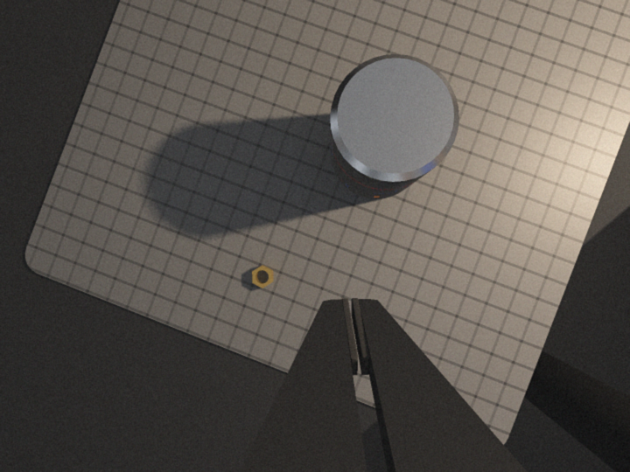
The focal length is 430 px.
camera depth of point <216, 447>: 359 mm.
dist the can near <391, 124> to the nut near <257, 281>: 172 mm.
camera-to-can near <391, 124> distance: 244 mm.
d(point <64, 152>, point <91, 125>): 33 mm.
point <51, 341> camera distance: 366 mm.
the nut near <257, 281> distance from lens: 351 mm.
